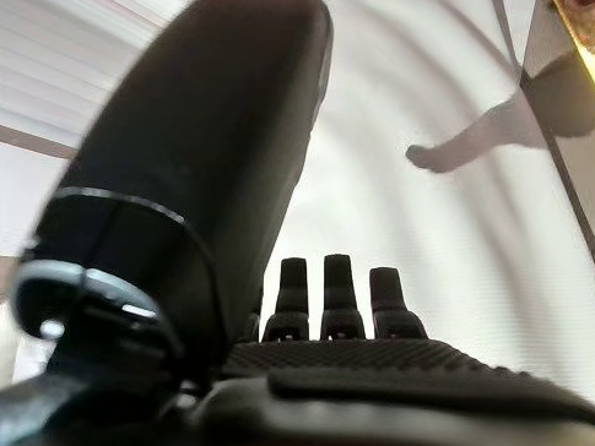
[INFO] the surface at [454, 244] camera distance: 13.1 in
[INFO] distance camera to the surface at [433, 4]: 18.2 in
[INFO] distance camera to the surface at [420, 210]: 13.8 in
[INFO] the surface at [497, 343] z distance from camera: 11.6 in
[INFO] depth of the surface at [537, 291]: 13.1 in
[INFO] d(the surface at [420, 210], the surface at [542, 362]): 6.2 in
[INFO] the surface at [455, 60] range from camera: 16.9 in
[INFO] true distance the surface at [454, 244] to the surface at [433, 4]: 12.0 in
